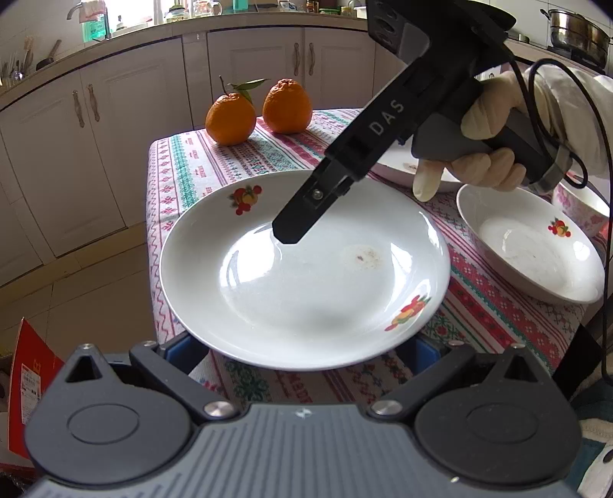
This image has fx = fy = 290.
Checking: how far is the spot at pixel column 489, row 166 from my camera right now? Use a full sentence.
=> The picture puts the spot at pixel column 489, row 166 at a depth of 14.6 cm.
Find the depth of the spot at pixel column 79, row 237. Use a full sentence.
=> The range from the camera to the spot at pixel column 79, row 237 is 89.4 cm.
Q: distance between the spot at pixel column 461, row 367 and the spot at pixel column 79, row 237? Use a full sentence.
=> As the crow flies, the spot at pixel column 461, row 367 to the spot at pixel column 79, row 237 is 126.7 cm.
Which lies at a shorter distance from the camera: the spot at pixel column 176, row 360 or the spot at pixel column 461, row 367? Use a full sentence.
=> In the comparison between the spot at pixel column 176, row 360 and the spot at pixel column 461, row 367, the closer to the camera is the spot at pixel column 461, row 367.
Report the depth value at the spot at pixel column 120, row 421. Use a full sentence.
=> The distance between the lens and the spot at pixel column 120, row 421 is 4.8 cm.
